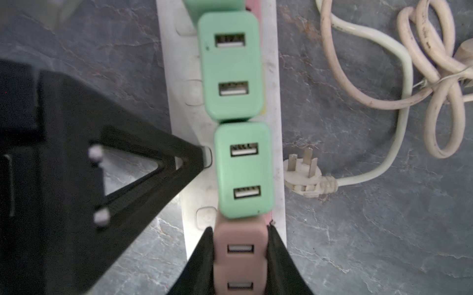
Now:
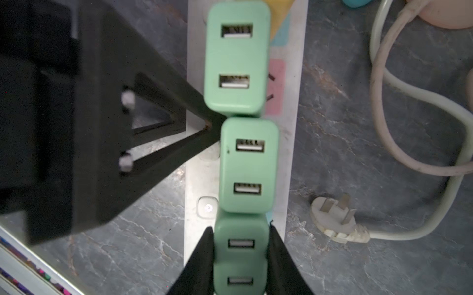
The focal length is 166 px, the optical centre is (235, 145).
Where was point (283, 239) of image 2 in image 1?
[286, 194]
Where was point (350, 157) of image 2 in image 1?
[339, 103]
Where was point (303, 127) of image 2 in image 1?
[293, 78]
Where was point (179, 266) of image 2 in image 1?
[181, 243]
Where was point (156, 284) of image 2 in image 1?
[157, 267]
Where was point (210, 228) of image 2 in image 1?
moved
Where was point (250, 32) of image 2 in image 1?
moved
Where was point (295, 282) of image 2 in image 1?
on the gripper
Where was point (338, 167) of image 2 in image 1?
[329, 114]
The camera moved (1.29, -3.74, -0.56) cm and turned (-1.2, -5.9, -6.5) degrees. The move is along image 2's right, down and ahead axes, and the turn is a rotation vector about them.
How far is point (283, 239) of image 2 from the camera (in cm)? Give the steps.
Same point in image 1: (286, 194)
Lens distortion: small, but non-square pixels can throw off triangulation
Estimated depth ≈ 15.7 cm
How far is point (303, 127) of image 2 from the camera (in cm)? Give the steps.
Same point in image 1: (293, 78)
Lens distortion: small, but non-square pixels can throw off triangulation
Estimated depth ≈ 14.6 cm
